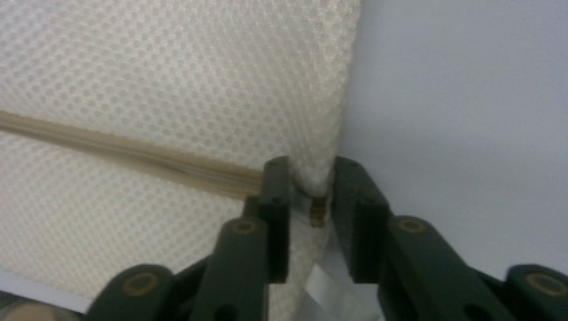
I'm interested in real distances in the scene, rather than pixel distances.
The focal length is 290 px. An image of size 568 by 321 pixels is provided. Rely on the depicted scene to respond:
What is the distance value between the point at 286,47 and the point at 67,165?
0.333ft

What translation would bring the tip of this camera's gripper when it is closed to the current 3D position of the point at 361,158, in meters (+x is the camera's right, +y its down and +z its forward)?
(0.023, -0.007, 0.009)

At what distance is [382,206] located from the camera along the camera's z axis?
0.069 metres

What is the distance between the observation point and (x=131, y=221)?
12.1 centimetres

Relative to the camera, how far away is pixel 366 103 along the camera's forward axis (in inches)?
4.54

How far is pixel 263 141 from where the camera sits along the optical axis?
99 mm

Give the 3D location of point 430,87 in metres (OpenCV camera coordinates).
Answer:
(0.056, -0.028, 0.111)

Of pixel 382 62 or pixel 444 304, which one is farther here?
pixel 382 62

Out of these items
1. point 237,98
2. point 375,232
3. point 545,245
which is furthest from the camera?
point 545,245

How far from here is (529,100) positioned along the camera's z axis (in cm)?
10.7

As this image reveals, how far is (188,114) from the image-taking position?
10.1 centimetres

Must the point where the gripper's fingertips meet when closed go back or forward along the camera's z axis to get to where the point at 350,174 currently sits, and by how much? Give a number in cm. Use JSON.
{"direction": "back", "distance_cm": 2.8}

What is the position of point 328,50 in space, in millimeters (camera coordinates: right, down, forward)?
(14, -33, 88)

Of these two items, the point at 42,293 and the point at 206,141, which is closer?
the point at 206,141

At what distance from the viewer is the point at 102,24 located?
10.0 centimetres

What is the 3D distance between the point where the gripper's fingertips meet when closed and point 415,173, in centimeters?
4.6

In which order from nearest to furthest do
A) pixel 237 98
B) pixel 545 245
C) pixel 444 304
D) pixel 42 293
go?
pixel 444 304 → pixel 237 98 → pixel 545 245 → pixel 42 293

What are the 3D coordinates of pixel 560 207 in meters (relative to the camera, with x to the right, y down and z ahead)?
(0.110, 0.019, 0.115)

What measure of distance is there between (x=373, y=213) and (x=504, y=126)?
80mm

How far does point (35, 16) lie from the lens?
10.7cm

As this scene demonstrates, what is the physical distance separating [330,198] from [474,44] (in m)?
0.078

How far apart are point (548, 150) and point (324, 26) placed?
9.8 cm

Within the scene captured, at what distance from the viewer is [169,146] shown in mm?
105

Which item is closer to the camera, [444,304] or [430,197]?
[444,304]

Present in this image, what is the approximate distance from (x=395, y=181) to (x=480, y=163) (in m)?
0.033

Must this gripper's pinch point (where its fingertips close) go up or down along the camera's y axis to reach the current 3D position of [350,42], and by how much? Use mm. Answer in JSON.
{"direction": "up", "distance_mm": 44}

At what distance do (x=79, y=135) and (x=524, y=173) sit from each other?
0.174 m
